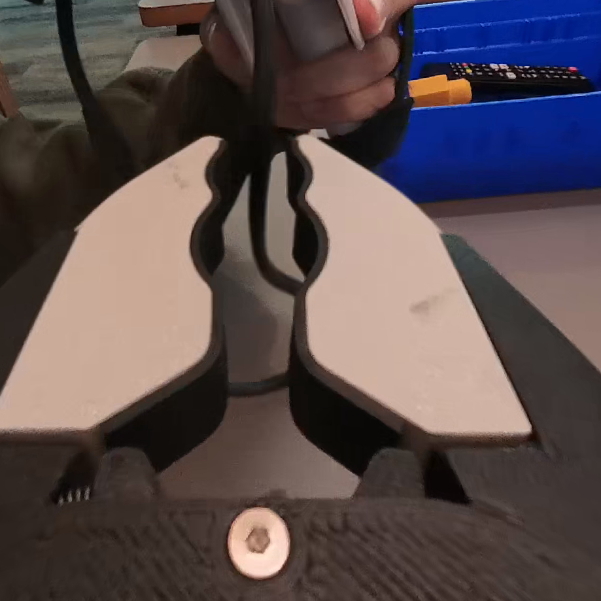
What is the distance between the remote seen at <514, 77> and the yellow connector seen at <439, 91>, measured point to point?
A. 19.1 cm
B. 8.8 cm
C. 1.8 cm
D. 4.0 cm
B
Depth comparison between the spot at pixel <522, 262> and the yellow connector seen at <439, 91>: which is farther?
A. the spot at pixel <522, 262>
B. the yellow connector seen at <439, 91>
B
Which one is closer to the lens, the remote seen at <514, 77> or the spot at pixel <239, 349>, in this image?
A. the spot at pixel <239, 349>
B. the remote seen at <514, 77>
A
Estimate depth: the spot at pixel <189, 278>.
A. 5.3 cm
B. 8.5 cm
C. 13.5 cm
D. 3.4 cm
B
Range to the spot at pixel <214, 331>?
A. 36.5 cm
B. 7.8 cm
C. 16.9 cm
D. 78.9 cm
B
